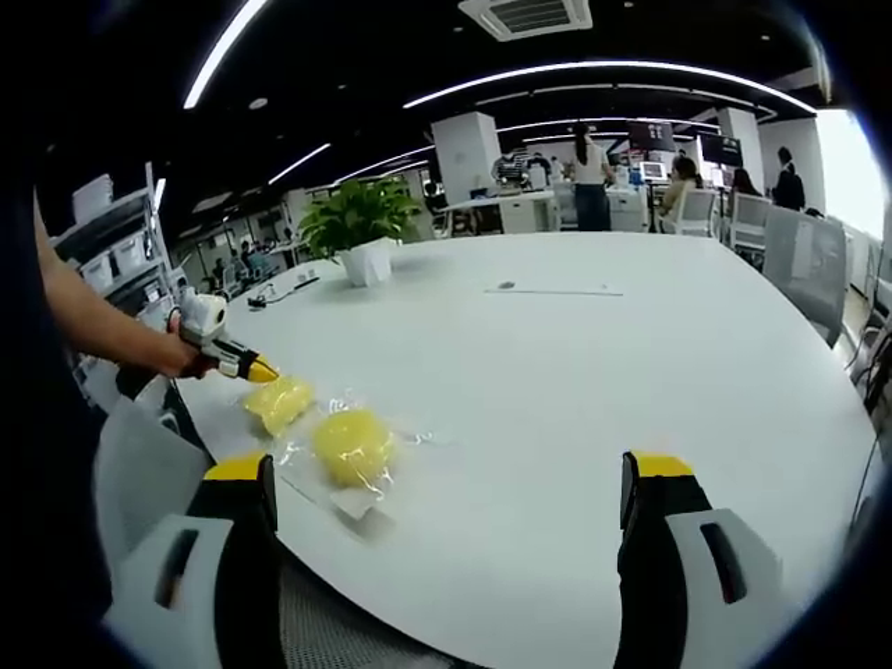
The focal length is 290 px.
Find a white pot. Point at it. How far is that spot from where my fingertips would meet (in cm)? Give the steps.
Where the fingertips would meet: at (472, 448), depth ≈ 12.8 cm
White pot: at (367, 264), depth ≈ 82.8 cm
Forward = object depth - fingertip depth = 82.8 - 12.8 = 70.0 cm
Right of the fingertips ≈ -24.9 cm
Down from the fingertips ≈ -24.6 cm
Straight-line distance = √(forward² + right² + down²) = √(70.0² + (-24.9)² + (-24.6)²) = 78.3 cm
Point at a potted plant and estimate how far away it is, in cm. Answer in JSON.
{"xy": [349, 229], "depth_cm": 76.4}
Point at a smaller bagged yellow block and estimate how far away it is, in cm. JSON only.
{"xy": [351, 442], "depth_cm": 24.9}
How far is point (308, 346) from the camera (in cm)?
56.4
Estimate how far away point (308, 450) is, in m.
0.300
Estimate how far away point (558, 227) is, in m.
2.957
